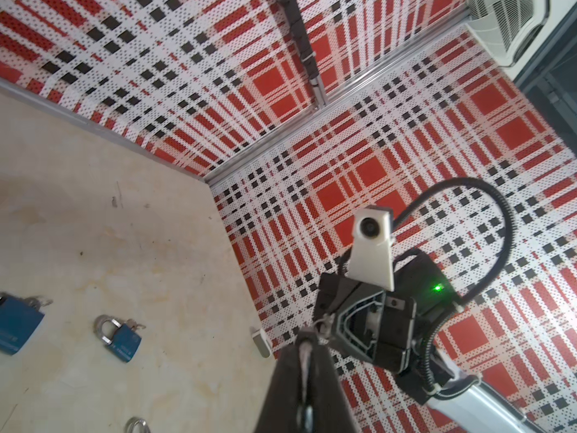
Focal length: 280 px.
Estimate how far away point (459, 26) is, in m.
0.843
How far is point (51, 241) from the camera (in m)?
0.371
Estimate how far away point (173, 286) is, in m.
0.536
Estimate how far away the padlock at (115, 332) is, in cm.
36.6
